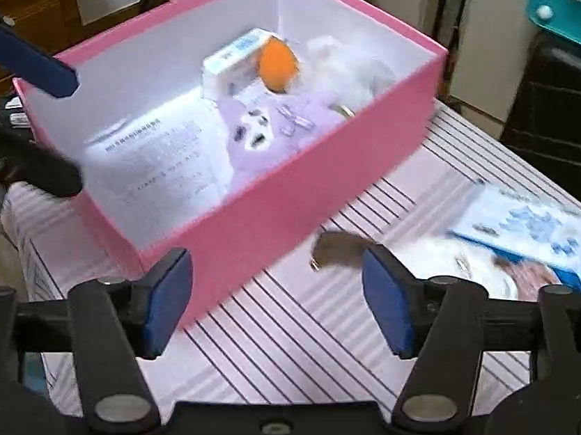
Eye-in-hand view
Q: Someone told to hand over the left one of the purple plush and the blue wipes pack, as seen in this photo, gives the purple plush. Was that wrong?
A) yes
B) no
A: B
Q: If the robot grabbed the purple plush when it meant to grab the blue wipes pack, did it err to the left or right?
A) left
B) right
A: A
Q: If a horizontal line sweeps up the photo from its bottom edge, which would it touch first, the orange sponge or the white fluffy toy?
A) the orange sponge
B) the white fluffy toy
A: B
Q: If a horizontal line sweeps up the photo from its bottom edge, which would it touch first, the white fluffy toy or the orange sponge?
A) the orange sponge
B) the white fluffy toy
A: B
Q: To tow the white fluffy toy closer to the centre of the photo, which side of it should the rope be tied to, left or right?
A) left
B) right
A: A
